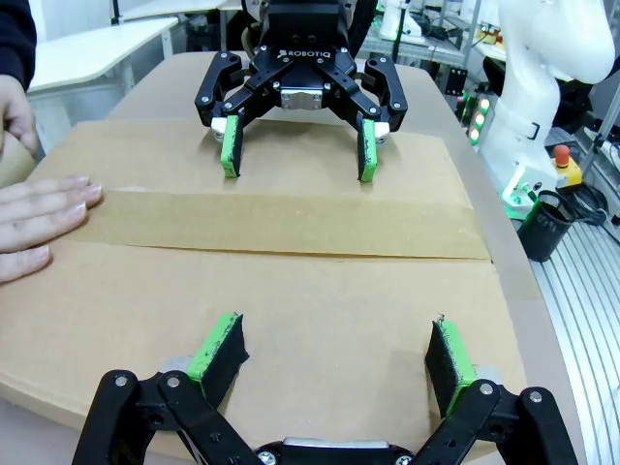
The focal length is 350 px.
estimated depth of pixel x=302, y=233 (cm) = 19
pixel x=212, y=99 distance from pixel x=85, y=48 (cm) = 103
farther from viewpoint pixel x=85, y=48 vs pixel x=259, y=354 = pixel x=85, y=48
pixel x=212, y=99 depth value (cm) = 21
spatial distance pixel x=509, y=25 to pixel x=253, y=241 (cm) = 55
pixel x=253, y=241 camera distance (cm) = 18
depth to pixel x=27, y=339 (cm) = 13
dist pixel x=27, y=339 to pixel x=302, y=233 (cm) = 16
